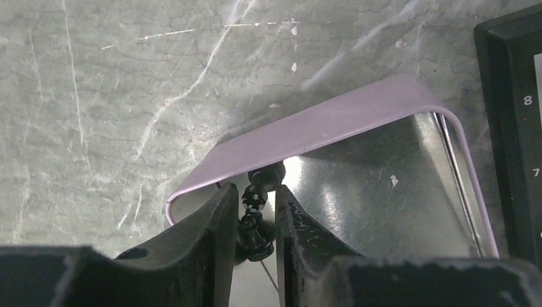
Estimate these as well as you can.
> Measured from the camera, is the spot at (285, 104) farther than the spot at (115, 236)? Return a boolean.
False
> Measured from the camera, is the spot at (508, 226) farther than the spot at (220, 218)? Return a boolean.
True
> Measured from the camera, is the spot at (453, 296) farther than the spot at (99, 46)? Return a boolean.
False
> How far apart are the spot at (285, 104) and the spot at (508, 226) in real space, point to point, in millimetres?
119 millimeters
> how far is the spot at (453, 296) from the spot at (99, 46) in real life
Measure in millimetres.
188 millimeters
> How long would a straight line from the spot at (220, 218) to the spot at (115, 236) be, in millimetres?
155 millimeters
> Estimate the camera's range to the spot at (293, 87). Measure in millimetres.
163 millimeters
